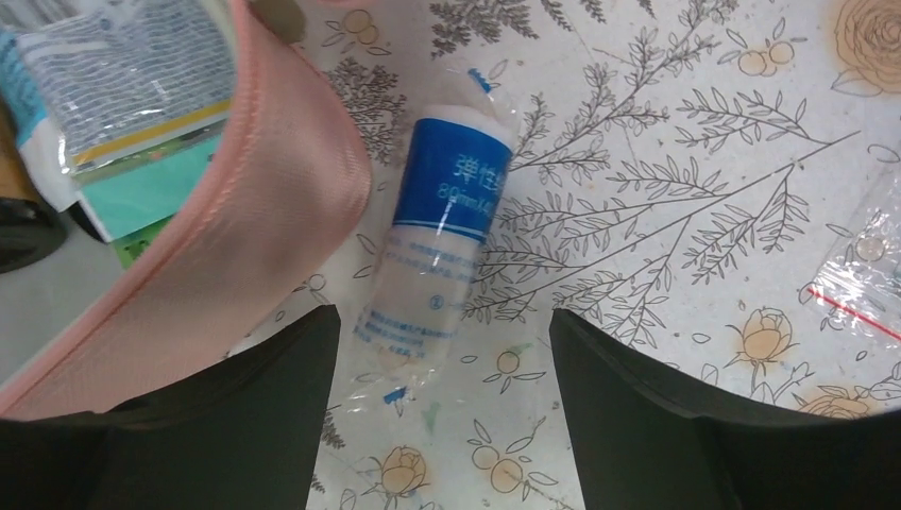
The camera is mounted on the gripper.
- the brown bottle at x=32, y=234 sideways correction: 15 cm to the left
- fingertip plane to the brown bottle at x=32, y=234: 3 cm
